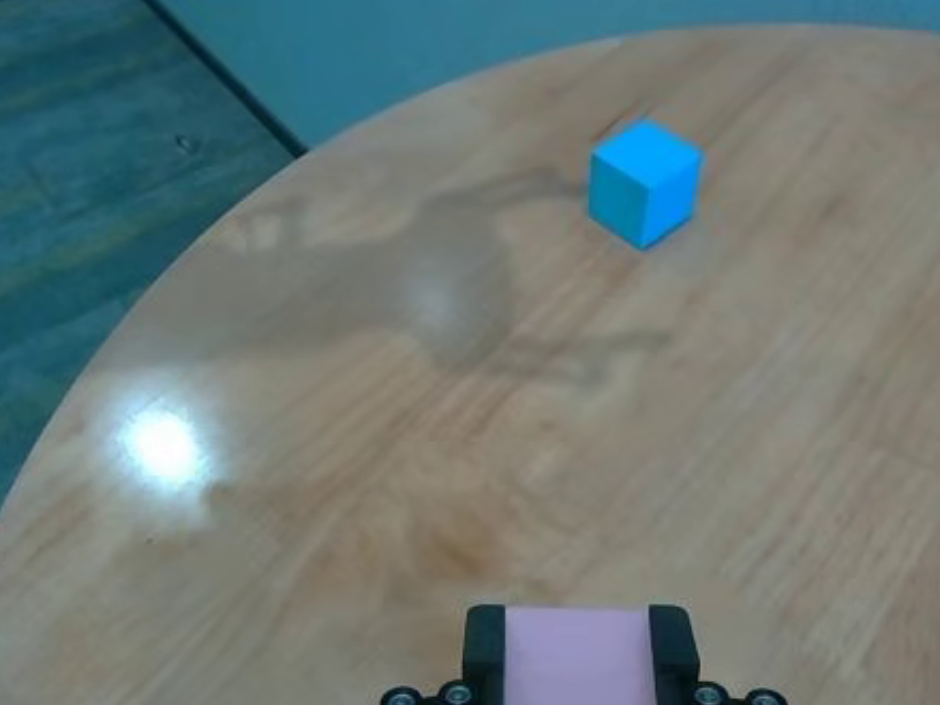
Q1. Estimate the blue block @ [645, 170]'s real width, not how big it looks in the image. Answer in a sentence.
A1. The width across the blue block @ [645, 170] works out to 47mm.

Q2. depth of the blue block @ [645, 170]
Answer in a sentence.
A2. The z-distance from the camera to the blue block @ [645, 170] is 311mm.

